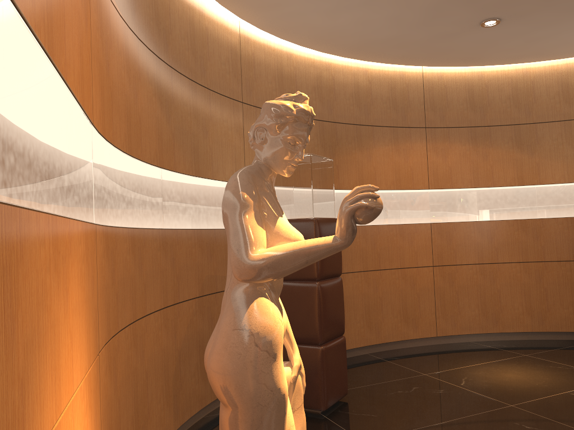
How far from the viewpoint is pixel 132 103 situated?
2835 millimetres

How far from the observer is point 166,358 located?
322 cm

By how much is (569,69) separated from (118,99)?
18.0 ft

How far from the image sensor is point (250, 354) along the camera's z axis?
1353 mm

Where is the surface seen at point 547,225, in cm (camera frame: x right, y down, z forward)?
(311, 13, 592)

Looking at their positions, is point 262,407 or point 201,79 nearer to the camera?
point 262,407

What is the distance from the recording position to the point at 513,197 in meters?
6.00

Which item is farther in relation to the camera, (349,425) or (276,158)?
(349,425)

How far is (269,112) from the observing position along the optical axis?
5.10 feet

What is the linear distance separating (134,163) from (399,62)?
154 inches

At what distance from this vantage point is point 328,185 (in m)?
4.09

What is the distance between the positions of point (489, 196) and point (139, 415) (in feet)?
15.8

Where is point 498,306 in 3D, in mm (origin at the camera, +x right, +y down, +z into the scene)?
(2534, 1097, 5953)

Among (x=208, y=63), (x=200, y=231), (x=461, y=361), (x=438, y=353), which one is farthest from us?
(x=438, y=353)

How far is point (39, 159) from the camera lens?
1154 mm

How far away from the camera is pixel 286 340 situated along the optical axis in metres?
1.80

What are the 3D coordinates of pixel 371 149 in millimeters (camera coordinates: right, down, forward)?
(978, -752, 5724)

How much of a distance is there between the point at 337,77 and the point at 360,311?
2616 millimetres

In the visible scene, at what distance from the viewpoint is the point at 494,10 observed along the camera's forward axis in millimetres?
4467

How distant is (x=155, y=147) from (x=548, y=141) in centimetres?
485

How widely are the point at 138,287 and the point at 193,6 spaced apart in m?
2.32

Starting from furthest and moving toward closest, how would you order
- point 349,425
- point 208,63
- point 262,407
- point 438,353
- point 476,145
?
point 476,145
point 438,353
point 208,63
point 349,425
point 262,407

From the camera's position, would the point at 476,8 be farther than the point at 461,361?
No
